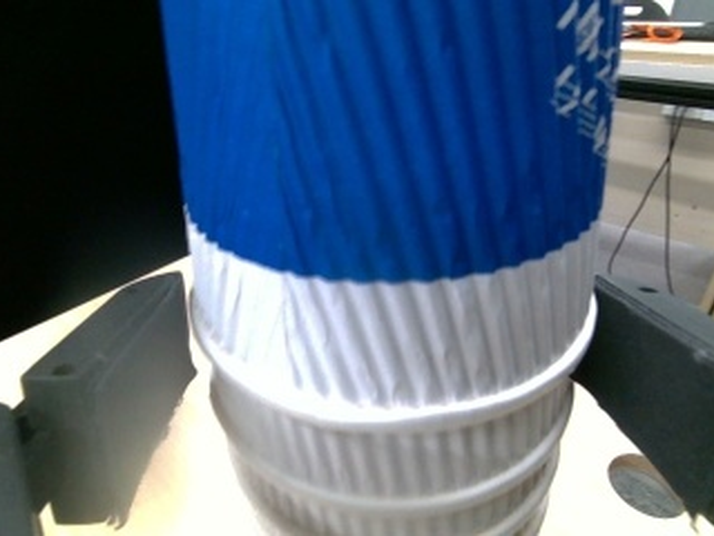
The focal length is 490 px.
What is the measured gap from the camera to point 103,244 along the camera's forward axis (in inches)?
22.84

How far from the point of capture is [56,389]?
0.204ft

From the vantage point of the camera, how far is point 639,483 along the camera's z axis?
364 mm

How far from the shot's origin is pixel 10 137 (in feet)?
1.558

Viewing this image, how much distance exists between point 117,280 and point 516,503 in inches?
24.71

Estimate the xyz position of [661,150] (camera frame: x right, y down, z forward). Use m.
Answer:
(0.837, -0.323, 1.359)

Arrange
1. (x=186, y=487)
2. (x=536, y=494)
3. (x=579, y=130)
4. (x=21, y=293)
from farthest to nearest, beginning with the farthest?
(x=21, y=293), (x=186, y=487), (x=536, y=494), (x=579, y=130)

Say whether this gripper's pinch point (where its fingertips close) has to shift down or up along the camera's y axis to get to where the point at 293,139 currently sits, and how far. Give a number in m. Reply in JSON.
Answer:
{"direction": "up", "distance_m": 0.019}

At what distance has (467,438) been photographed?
6.5 cm

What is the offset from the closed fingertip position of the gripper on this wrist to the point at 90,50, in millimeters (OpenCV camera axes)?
(-282, -233, 378)

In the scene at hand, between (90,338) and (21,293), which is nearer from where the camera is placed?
(90,338)

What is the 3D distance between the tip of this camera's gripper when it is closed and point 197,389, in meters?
0.380

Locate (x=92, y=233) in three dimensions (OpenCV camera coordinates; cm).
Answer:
(-31.7, -4.1, 56.6)

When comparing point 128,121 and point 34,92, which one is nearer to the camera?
point 34,92

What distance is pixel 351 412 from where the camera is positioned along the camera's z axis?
2.40 inches

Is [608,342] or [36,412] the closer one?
[36,412]

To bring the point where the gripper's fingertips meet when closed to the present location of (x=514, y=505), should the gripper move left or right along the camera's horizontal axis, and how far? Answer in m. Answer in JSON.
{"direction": "right", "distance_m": 0.020}

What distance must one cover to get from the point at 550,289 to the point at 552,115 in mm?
22

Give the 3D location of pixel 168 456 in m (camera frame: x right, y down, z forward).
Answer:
(-0.152, 0.152, 0.384)

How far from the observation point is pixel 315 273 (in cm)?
5.5

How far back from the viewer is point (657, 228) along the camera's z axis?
4.850 feet

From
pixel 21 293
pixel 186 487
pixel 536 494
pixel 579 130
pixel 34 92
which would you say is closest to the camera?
pixel 579 130

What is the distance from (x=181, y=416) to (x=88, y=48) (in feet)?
1.268

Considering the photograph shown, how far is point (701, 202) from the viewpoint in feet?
4.489

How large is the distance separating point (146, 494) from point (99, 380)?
0.354 m

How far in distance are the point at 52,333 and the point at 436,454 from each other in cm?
57.5

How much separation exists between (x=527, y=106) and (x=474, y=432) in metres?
0.041
